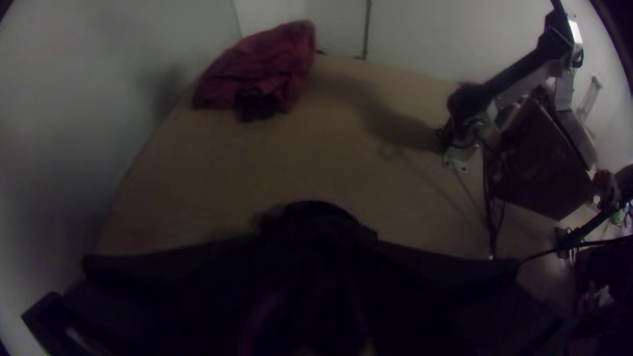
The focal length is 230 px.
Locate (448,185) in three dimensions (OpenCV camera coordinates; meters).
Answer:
(0.268, 0.006, 0.350)

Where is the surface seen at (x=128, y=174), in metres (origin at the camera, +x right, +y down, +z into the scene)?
(-0.412, -0.019, 0.431)

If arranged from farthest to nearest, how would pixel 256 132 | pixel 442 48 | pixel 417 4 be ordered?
pixel 442 48
pixel 417 4
pixel 256 132

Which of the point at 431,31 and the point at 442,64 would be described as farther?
the point at 442,64

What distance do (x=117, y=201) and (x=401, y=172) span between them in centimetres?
59.9

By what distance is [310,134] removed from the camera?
1.405 feet

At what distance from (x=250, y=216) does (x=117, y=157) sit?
45.7cm

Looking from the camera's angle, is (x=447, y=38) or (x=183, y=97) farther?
(x=447, y=38)

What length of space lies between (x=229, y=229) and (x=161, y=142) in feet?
0.96

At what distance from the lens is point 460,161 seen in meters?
0.37

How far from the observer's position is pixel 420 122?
42.6 cm

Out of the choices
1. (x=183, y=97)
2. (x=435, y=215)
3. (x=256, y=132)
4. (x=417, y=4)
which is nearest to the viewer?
(x=435, y=215)

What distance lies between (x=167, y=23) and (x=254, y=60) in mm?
366

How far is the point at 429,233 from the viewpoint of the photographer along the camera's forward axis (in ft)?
1.03

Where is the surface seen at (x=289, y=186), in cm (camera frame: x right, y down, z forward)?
(-1.9, 0.6, 37.8)

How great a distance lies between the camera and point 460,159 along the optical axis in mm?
361

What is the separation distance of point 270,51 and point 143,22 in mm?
395

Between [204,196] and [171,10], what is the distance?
0.61 m

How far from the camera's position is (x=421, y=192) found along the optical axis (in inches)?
13.76

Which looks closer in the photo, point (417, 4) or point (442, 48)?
point (417, 4)

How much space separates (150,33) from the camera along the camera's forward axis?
441 mm

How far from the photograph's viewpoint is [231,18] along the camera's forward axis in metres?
0.76

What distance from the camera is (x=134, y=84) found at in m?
0.46
